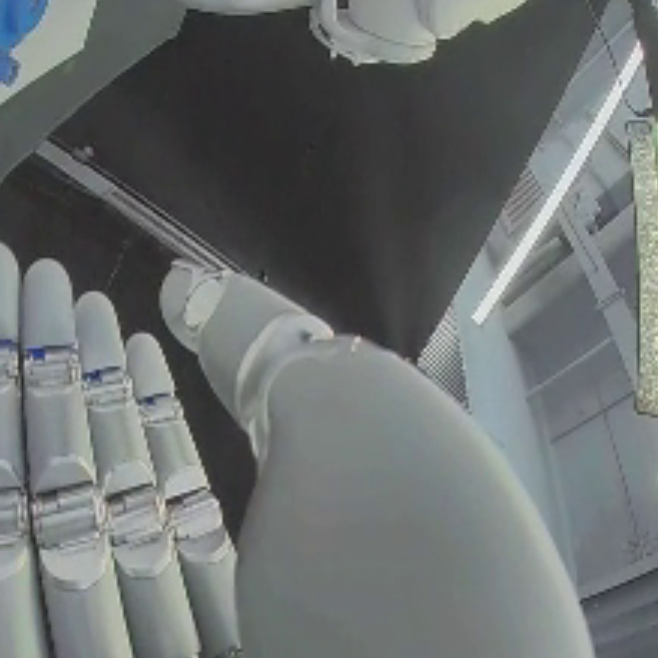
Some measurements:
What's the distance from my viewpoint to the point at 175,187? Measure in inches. 42.5 inches.
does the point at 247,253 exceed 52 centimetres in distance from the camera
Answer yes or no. yes
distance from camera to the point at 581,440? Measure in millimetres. Somewhere near 2492 millimetres.
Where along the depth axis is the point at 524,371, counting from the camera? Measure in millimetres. Maybe 2862 millimetres.
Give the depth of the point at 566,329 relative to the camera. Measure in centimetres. Roughly 276.3 centimetres from the viewpoint.
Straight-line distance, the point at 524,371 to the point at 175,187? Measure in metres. Estimated: 2.645 metres.
